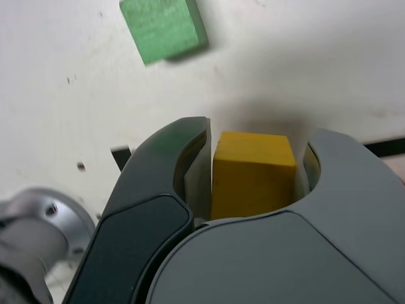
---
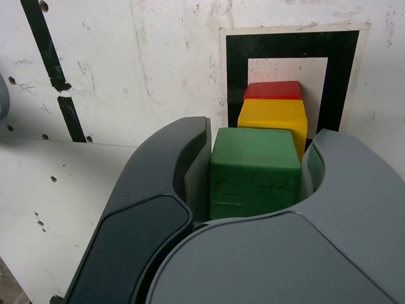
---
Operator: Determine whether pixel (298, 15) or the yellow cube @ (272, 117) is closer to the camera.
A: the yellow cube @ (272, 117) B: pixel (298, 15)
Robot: A
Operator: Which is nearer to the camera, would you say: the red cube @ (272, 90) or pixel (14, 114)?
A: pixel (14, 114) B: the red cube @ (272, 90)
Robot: B
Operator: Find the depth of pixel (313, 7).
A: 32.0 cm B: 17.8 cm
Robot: B
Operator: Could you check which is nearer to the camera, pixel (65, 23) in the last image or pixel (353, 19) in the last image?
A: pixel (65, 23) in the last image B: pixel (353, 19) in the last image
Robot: B
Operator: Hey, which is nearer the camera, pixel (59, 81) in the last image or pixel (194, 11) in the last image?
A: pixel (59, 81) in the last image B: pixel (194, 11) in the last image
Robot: B
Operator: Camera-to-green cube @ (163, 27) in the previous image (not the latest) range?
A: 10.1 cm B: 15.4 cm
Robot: B
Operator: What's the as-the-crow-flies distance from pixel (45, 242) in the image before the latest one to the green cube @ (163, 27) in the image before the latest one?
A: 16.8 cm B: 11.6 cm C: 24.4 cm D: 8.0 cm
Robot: C
